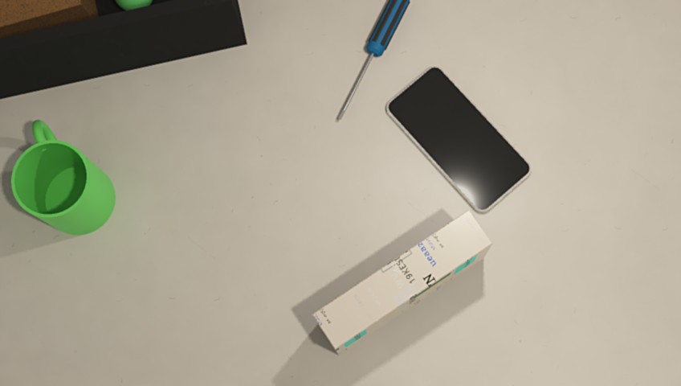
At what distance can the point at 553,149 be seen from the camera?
3.529 ft

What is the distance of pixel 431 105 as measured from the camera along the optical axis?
1.08 metres

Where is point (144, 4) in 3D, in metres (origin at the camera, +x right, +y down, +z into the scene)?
(-0.205, -0.198, 1.097)

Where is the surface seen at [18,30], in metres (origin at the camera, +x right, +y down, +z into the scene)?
(-0.325, -0.164, 1.054)

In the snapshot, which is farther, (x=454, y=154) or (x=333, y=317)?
(x=454, y=154)

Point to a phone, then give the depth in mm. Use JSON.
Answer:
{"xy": [458, 139], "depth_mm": 1073}

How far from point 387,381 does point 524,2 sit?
42.3cm

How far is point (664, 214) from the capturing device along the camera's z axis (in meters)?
1.06

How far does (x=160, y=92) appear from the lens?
3.629 feet

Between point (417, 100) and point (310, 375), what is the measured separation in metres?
0.30

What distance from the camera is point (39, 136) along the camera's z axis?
39.84 inches

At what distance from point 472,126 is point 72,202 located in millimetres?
420

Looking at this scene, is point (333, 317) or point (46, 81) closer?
point (333, 317)

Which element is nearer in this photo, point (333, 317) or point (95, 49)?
point (333, 317)

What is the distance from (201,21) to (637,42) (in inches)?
17.81

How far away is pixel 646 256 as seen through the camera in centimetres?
104.8

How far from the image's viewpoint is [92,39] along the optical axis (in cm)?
101.3

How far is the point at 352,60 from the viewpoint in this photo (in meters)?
1.10

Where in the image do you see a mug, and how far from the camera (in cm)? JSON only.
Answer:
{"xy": [62, 185], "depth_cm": 108.5}
